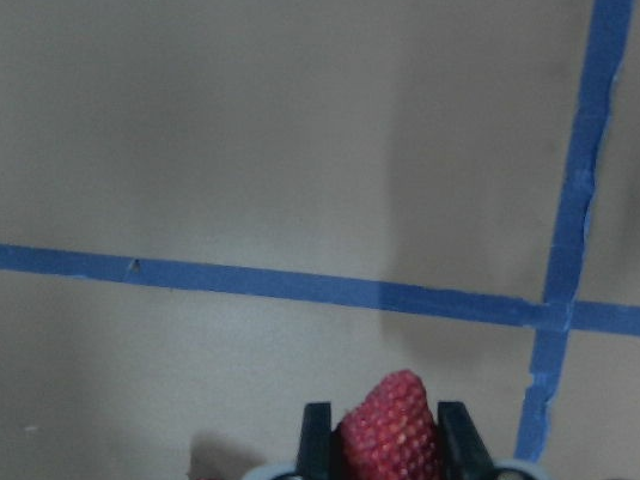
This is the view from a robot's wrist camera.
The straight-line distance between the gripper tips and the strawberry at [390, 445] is 1.0 inches.
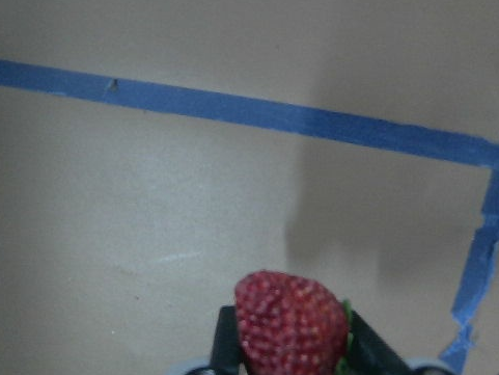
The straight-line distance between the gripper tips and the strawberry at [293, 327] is 1.4 inches.
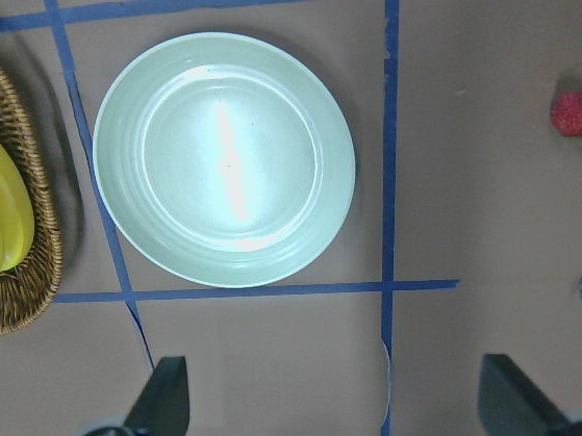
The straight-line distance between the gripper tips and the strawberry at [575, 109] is 11.1 inches.
